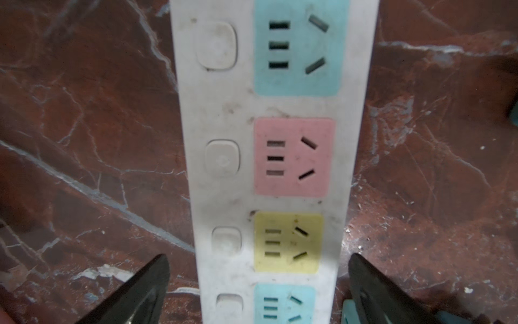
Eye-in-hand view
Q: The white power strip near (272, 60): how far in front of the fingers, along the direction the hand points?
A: approx. 18 mm
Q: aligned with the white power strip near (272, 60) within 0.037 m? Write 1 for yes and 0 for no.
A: 0
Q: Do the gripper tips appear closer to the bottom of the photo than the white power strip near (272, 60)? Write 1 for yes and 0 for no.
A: 1
